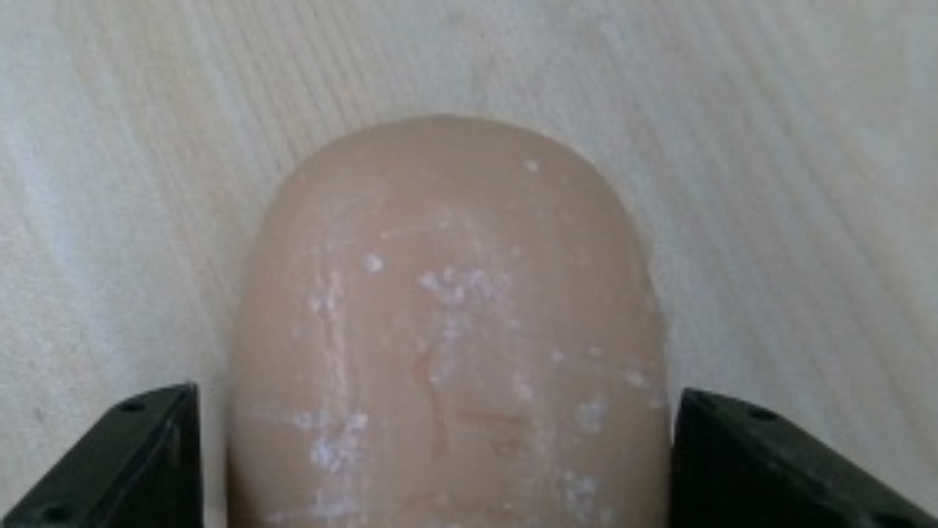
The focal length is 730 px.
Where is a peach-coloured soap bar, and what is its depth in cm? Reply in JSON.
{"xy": [448, 446], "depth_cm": 8.6}
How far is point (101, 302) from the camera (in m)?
0.112
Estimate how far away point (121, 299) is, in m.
0.112
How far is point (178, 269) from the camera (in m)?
0.112
